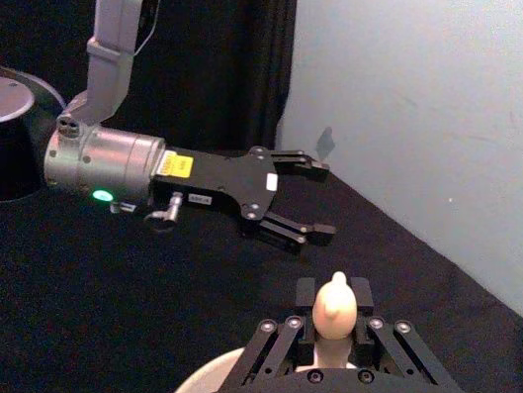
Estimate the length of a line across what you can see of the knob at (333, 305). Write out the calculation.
Physical size ≈ 1.5 cm
Edges: (313, 305), (356, 305)
Size in pixels = 356 - 313 = 43 px
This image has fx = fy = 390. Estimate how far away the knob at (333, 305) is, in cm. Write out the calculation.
Distance = focal length * physical size / size in pixels = 390 * 1.5 / 43 = 13.6 cm
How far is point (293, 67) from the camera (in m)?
0.920
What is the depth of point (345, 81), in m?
0.732
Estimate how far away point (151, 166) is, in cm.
29.8
